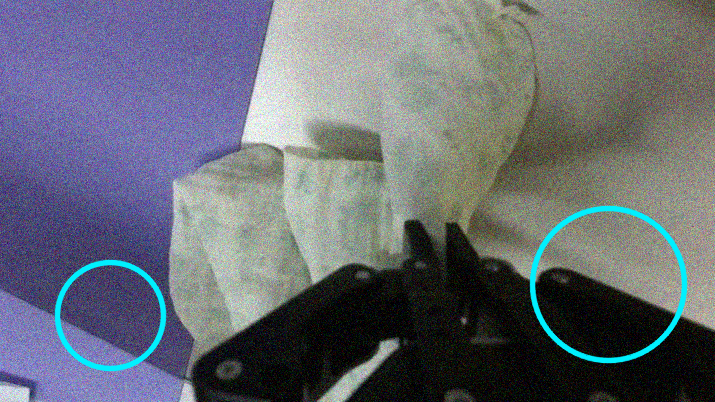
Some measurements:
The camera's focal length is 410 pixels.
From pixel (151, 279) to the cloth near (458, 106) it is 0.201 m.
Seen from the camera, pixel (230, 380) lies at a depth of 0.081 m.
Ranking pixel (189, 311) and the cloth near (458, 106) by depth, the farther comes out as pixel (189, 311).
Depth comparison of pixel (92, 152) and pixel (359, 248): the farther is pixel (92, 152).
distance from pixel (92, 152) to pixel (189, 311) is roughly 0.095 m
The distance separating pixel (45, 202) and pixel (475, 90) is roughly 0.229 m.
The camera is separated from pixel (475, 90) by 0.169 m.
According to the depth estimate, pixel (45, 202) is 0.222 m from the camera.
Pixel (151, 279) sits 0.245 m from the camera.
